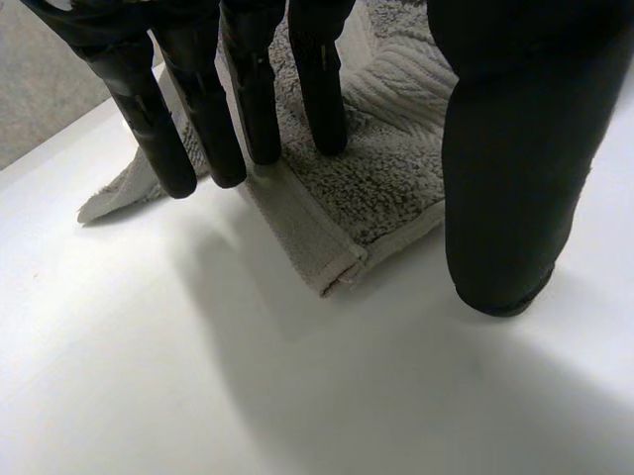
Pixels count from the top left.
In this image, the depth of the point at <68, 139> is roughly 0.531 m.
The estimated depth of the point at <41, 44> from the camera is 0.535 m.
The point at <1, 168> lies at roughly 0.562 m from the camera.
